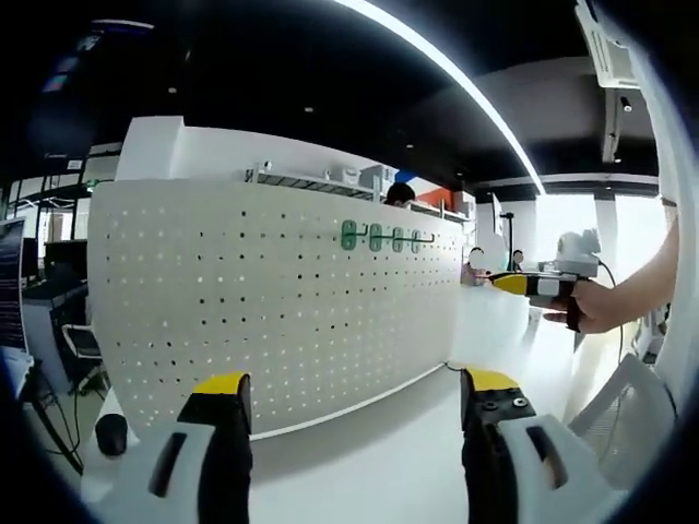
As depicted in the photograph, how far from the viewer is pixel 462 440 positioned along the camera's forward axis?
26.4 centimetres

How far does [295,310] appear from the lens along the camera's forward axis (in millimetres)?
300

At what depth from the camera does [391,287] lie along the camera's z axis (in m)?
0.399

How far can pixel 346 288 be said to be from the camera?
345mm

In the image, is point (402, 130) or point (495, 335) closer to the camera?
point (495, 335)

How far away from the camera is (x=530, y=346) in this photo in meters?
0.580

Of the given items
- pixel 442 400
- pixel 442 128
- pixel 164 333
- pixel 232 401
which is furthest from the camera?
pixel 442 128

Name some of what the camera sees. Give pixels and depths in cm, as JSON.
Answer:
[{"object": "white pegboard mounting plate", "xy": [272, 316], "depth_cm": 28.1}, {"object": "white table", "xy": [404, 437], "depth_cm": 29.4}]

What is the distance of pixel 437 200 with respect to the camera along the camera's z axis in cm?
437.0

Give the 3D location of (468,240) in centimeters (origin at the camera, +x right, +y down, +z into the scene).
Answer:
(230.2, -52.8, 423.5)

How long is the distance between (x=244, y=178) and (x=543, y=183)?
217.03 inches

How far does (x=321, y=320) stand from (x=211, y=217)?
0.203m

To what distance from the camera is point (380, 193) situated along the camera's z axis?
2.948 m

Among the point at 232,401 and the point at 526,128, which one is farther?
the point at 526,128

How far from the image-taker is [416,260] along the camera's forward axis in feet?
1.425

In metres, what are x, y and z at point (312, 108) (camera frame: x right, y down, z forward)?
(-0.469, -1.829, 2.190)

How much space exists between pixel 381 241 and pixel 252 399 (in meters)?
0.316

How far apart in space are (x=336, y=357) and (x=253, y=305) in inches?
6.21
